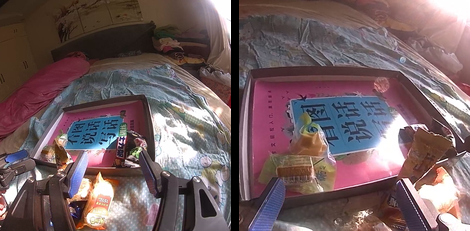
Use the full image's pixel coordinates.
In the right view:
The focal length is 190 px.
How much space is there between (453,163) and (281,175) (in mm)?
244

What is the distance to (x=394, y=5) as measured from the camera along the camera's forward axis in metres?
1.539

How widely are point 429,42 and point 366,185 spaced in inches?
66.04

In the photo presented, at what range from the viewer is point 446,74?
1.352 m

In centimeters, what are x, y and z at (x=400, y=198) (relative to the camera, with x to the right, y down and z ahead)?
(2.9, 5.1, 10.5)

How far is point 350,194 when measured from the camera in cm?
17.2

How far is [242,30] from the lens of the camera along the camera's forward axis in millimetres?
463

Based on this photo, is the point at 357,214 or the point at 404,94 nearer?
the point at 357,214

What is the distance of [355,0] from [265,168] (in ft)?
5.579

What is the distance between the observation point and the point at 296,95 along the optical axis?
29.0cm

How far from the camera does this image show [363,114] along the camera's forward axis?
0.959 ft

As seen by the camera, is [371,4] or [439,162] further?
[371,4]

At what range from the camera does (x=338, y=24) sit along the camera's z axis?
29.94 inches

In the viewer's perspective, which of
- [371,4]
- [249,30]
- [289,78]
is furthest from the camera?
[371,4]

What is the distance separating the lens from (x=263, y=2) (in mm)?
1055

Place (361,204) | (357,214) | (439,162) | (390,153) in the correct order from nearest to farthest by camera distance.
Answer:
(357,214)
(361,204)
(439,162)
(390,153)

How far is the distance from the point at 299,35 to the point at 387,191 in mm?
497

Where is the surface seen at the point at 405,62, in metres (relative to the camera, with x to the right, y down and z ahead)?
(0.168, -0.176, 0.586)

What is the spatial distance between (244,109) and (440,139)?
0.231 meters

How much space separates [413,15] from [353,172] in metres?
1.869

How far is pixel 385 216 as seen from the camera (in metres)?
0.169

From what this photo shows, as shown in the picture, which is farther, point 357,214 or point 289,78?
point 289,78

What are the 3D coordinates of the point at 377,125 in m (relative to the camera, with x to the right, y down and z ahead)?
(0.034, 0.015, 0.281)
